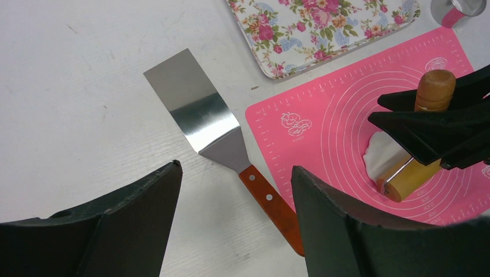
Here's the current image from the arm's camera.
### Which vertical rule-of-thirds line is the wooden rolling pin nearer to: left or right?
Right

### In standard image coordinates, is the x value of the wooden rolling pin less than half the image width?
No

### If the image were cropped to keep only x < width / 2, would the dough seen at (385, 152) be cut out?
Yes

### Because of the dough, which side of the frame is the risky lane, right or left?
Right

